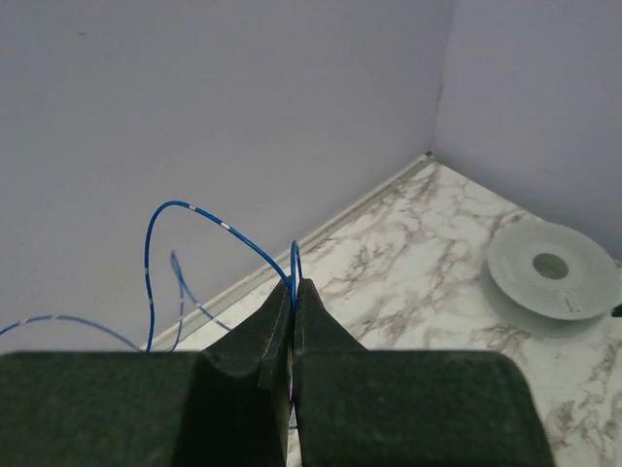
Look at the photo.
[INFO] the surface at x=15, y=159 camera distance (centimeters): 39.2
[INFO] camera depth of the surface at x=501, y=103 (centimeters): 75.8
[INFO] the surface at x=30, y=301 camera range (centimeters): 49.9
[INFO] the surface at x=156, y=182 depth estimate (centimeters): 51.6
